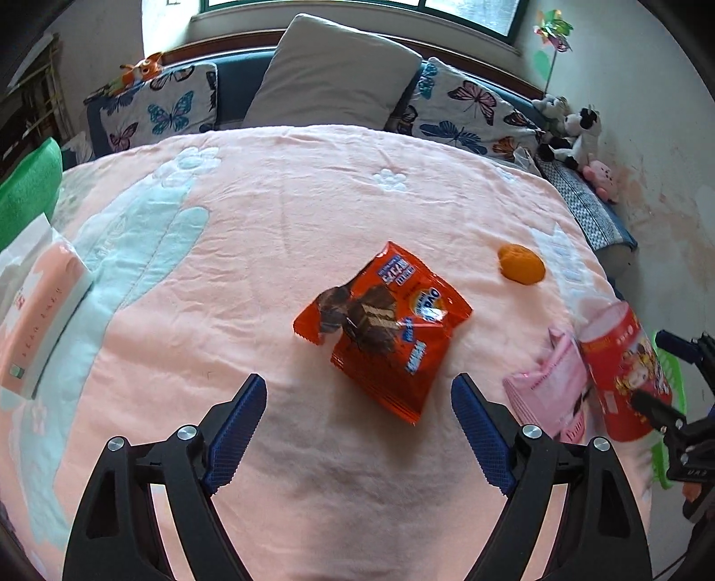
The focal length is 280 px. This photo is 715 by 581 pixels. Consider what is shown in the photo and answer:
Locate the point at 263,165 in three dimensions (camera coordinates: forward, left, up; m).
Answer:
(0.276, 0.107, 0.161)

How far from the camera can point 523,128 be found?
80.4 centimetres

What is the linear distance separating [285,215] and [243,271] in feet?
0.23

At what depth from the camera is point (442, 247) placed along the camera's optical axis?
0.792 feet

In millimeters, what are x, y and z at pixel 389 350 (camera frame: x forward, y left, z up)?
(158, -19, -27)

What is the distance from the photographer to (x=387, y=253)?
198mm

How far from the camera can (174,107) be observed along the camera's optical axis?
0.65 m

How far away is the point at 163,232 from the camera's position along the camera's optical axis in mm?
214

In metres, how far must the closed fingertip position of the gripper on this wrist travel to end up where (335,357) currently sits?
0.04

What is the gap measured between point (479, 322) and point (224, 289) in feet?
0.66

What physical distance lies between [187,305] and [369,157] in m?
0.27

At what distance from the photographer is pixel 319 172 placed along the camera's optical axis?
0.909 feet

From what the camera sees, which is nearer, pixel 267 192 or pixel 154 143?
pixel 267 192

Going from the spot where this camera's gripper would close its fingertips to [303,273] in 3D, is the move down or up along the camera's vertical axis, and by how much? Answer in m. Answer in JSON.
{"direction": "up", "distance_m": 0.058}

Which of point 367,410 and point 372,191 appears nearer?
point 367,410

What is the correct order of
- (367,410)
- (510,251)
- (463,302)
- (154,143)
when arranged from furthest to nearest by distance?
(154,143) > (510,251) > (463,302) > (367,410)

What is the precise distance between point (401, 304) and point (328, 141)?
0.854 ft

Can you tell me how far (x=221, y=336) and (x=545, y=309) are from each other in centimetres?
28.5

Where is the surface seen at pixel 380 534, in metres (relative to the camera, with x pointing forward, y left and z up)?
(0.121, -0.014, -0.138)

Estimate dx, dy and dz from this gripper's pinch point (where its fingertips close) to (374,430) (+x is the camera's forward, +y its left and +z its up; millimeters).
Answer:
(25, -11, -42)

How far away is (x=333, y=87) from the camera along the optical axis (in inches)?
27.69

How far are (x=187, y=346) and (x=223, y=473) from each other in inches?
5.11

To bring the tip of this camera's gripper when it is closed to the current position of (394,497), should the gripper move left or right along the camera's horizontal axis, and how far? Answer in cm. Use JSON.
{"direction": "right", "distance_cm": 2.3}

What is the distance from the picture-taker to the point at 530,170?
811mm

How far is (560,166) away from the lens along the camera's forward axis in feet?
2.72

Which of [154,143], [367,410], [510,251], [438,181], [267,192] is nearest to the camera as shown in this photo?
[367,410]

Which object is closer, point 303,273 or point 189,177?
point 303,273
